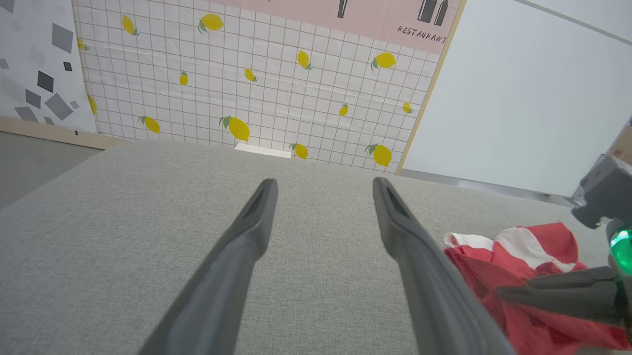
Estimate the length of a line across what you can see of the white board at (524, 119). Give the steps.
True size ~ 75.2 cm
Edge pixels: (499, 184), (564, 19)
Size in pixels = sqrt((564 - 499)**2 + (184 - 19)**2) = 177 px
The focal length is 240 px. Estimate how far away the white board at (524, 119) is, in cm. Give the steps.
Depth = focal length * true size / size in pixels = 240 * 75.2 / 177 = 102.0 cm
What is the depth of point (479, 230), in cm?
35.7
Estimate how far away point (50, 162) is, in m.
0.841
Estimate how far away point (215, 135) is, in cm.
95.0
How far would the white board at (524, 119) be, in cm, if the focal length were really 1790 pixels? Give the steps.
Depth = focal length * true size / size in pixels = 1790 * 75.2 / 177 = 760.5 cm
